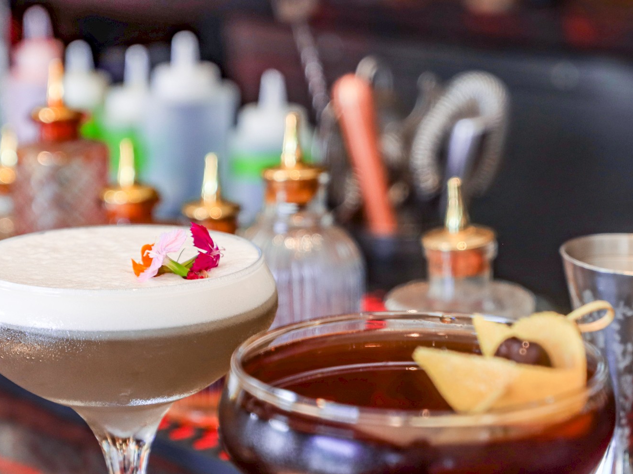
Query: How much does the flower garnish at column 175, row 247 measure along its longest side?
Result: About 2.9 cm
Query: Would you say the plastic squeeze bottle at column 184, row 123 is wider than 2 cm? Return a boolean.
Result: True
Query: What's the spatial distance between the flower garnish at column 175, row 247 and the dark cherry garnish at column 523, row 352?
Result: About 13.1 cm
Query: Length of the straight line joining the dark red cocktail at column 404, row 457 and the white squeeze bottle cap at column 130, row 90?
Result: About 74.1 cm
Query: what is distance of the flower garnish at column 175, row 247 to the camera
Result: About 55.8 cm
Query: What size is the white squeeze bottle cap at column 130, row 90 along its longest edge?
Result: About 5.8 cm
